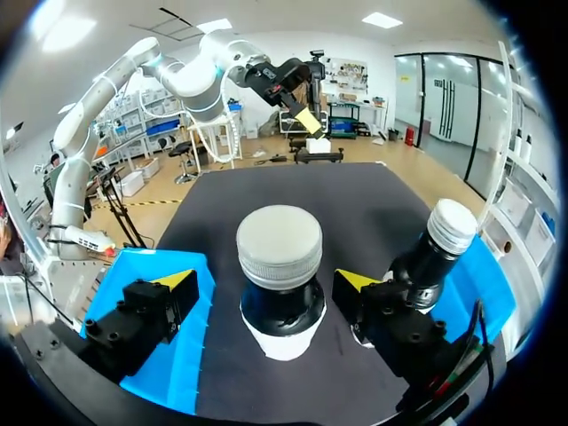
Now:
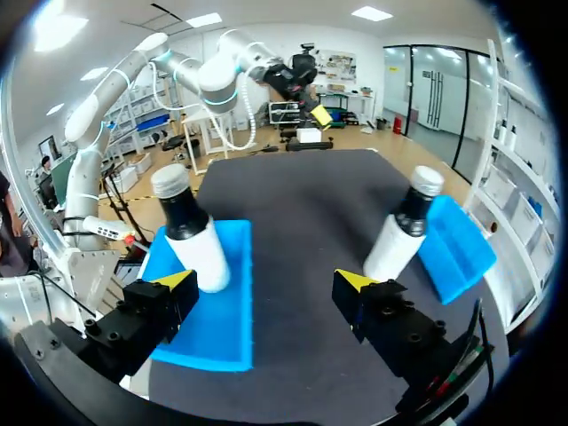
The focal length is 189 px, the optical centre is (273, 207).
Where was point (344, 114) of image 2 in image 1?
[356, 124]
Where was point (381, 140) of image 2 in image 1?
[392, 152]
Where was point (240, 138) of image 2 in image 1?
[250, 146]
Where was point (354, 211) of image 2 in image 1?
[351, 241]
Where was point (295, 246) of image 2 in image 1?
hidden
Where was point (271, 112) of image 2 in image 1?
[281, 120]
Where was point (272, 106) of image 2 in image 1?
[282, 114]
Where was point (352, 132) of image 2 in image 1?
[364, 143]
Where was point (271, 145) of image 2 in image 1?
[280, 154]
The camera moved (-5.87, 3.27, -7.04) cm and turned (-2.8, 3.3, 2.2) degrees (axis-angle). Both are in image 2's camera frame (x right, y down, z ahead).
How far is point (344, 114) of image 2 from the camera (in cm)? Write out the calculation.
In image 1: (356, 124)
Lens distortion: too large to triangulate
Depth by eye ≈ 356.3 cm
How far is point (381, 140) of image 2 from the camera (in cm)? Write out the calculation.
In image 1: (392, 152)
Lens distortion: too large to triangulate
Depth by eye ≈ 291.2 cm
